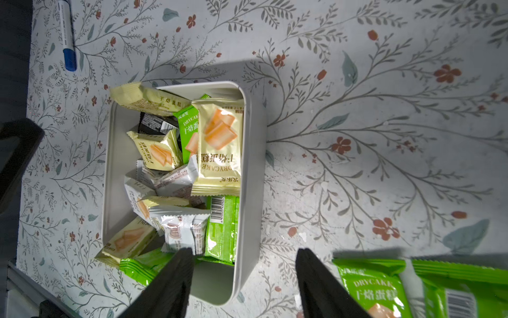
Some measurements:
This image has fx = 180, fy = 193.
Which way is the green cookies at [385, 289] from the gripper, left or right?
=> Right
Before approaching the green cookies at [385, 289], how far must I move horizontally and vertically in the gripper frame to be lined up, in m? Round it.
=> Right 0.11 m, down 0.07 m
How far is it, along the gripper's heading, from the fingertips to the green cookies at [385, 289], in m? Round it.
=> ~0.02 m
